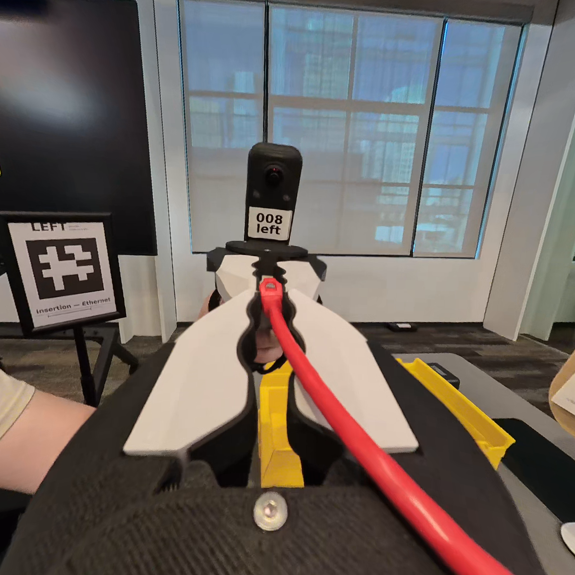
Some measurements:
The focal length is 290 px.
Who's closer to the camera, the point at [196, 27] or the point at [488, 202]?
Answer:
point at [196, 27]
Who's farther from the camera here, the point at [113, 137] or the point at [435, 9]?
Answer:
point at [435, 9]
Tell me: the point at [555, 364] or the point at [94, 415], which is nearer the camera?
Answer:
point at [94, 415]
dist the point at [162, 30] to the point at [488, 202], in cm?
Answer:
333
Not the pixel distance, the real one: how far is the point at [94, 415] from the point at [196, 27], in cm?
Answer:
336
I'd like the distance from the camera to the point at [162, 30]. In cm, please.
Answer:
245
